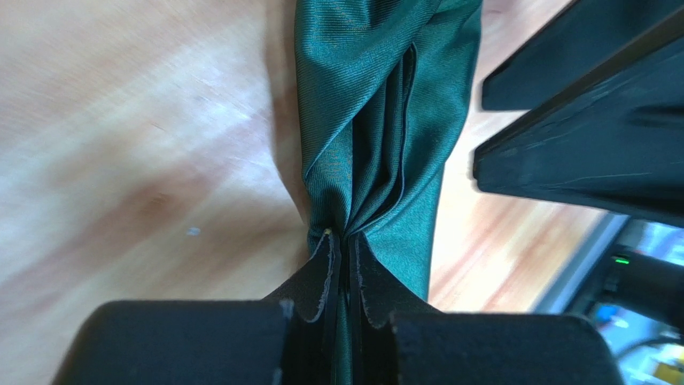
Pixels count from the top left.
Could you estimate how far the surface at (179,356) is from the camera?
3.0 centimeters or so.
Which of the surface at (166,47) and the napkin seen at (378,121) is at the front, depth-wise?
Closer: the surface at (166,47)
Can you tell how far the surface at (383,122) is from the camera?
It's 14.3 centimeters away.
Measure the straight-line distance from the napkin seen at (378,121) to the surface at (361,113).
roughly 0.8 centimeters
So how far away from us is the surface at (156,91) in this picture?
That's 10.3 centimeters.
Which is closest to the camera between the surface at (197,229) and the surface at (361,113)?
the surface at (197,229)
